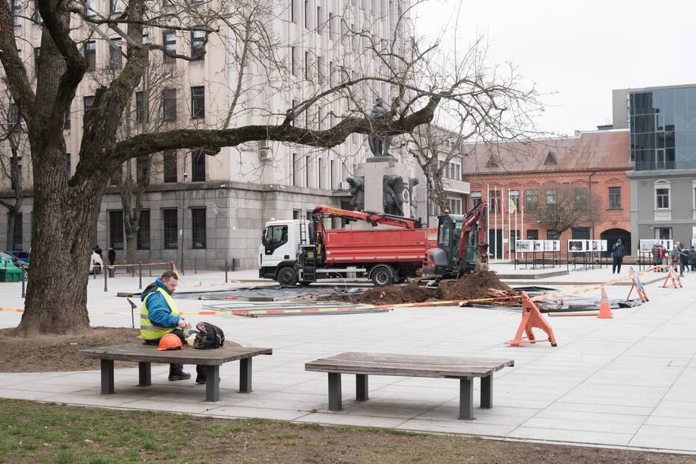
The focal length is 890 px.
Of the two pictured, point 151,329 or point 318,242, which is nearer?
point 151,329

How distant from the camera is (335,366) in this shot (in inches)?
345

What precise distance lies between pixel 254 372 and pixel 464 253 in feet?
69.3

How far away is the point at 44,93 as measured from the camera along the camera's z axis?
14.3m

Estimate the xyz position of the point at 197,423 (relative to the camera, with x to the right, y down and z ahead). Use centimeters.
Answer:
(-138, 176, 811)

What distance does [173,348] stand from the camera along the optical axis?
9624mm

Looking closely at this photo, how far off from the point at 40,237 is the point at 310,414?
7.01 meters

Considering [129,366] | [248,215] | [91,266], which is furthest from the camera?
[248,215]

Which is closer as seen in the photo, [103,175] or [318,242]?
[103,175]

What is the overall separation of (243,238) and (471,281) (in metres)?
29.0

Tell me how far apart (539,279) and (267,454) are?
108 feet

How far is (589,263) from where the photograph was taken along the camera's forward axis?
64.9 meters

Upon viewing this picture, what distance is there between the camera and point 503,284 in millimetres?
26104

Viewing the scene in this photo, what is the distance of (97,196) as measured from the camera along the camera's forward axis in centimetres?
1418

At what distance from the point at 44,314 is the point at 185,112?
39.4 meters

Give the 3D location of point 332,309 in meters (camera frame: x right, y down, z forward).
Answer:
(-0.39, 1.90, 21.69)

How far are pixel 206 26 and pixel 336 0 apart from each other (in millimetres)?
52802

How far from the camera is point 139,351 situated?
9485mm

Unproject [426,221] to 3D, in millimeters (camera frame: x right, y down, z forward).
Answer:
(5013, -699, 57100)

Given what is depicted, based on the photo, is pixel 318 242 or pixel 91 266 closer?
pixel 318 242

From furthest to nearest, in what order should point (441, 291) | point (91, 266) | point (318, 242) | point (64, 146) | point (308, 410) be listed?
point (91, 266) > point (318, 242) > point (441, 291) > point (64, 146) > point (308, 410)

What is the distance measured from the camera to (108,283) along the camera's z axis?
38.5 meters

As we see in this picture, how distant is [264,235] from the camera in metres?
36.0
